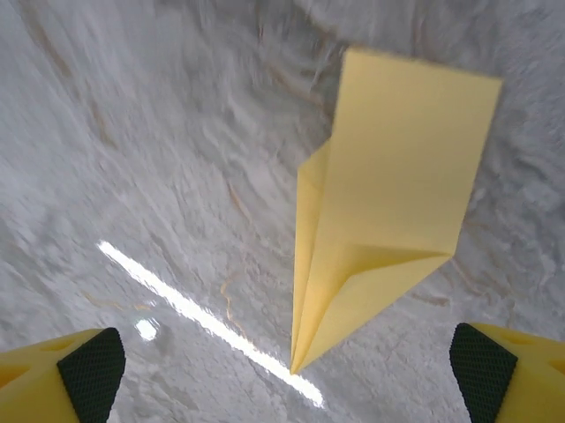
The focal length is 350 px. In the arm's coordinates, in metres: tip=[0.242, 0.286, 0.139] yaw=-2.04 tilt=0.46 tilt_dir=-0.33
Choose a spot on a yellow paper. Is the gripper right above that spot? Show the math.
Yellow paper: at (383, 193)
Spot straight below the gripper: (299, 271)
Gap right in the picture ≈ 0.048 m
Gap up in the picture ≈ 0.045 m
Picture right, in the arm's axes = (cos(yaw), sin(yaw)) = (cos(-2.04), sin(-2.04)) = (-0.452, -0.892)
Picture up, in the arm's axes = (-sin(yaw), cos(yaw)) = (0.892, -0.452)
Move = gap right × picture right + gap up × picture up = 0.048 × (-0.452, -0.892) + 0.045 × (0.892, -0.452) = (0.018, -0.063) m
Target = tip + move = (0.242, 0.286) + (0.018, -0.063) = (0.260, 0.223) m
Length of the move = √(0.018² + (-0.063)²) = 0.066 m
Lined up (within 0.02 m)? 0.066 ≥ 0.02, so no
